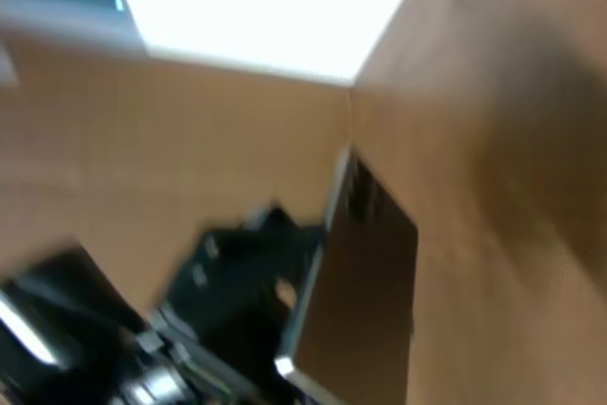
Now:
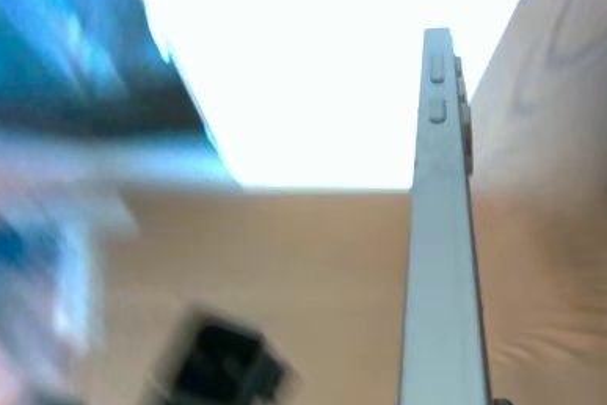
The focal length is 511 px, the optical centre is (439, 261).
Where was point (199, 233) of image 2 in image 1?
[95, 97]
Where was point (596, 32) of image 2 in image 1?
out of view
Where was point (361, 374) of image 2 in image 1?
hidden
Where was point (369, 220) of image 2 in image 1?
[290, 108]
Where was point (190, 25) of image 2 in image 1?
out of view
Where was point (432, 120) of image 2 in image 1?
moved
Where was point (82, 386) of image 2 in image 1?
out of view
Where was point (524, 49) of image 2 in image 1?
out of view
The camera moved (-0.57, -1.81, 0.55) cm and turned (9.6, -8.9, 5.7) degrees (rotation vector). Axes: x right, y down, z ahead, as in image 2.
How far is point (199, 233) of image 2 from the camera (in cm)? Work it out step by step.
Match in image 1: (95, 97)
Lens distortion: small
With the camera's turn undone = (95, 97) rotated by (-9.6, 8.9, -5.7) degrees = (200, 224)
Parallax in y = 224 - 233 = -9 px, too small to triangulate
Depth by eye: about 90.9 cm
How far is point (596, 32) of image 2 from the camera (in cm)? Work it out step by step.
Match in image 1: out of view, so can't triangulate
Depth by eye: about 35.5 cm
